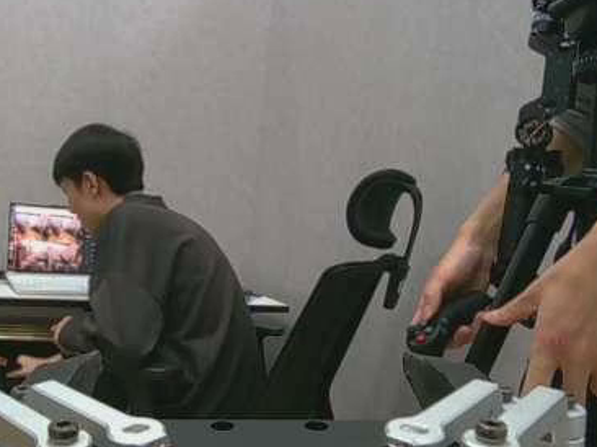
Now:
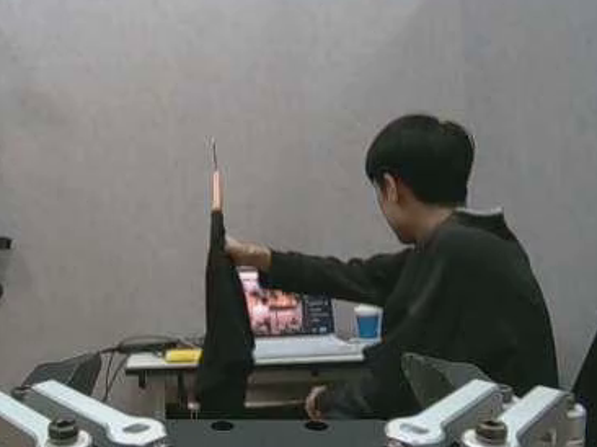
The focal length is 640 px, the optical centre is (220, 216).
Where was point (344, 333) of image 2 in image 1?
hidden
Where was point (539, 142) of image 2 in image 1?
[317, 118]
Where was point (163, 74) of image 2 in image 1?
out of view
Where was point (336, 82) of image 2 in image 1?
[146, 28]
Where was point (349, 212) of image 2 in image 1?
hidden
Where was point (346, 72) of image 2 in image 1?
[157, 20]
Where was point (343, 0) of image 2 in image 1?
out of view
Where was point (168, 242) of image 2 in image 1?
out of view
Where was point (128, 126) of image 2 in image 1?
out of view
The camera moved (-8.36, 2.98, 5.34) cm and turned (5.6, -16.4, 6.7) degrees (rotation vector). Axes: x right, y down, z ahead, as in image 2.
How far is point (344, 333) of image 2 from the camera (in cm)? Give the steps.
Match in image 1: hidden, so can't triangulate
Estimated depth ≈ 215.0 cm
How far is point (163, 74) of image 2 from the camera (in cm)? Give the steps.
Match in image 1: out of view, so can't triangulate
Estimated depth ≈ 233.9 cm
